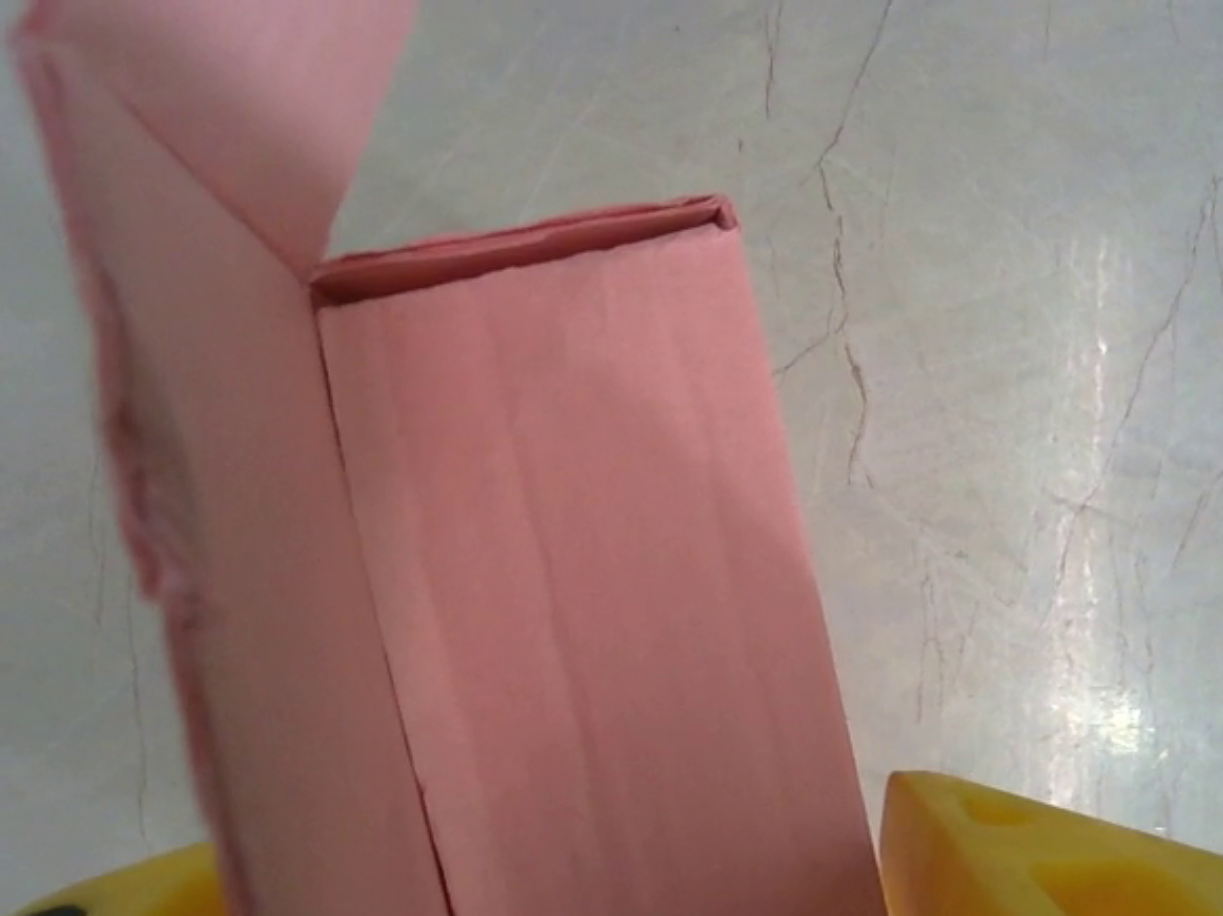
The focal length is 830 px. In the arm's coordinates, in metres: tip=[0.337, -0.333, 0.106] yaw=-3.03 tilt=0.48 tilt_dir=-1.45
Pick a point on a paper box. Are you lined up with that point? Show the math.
Paper box: pixel (459, 521)
Going straight down, the gripper lands at: (668, 821)
Offset right in the image ≈ -0.019 m
Offset up in the image ≈ 0.033 m
Image right, in the arm's axes = (cos(yaw), sin(yaw)) = (cos(-3.03), sin(-3.03)) = (-0.994, -0.111)
Image up, in the arm's axes = (-sin(yaw), cos(yaw)) = (0.111, -0.994)
Move = offset right × image right + offset up × image up = -0.019 × (-0.994, -0.111) + 0.033 × (0.111, -0.994) = (0.023, -0.031) m
Target = tip + move = (0.337, -0.333) + (0.023, -0.031) = (0.360, -0.364) m
Length of the move = √(0.023² + (-0.031)²) = 0.039 m
Lined up (within 0.02 m)? 0.039 ≥ 0.02, so no
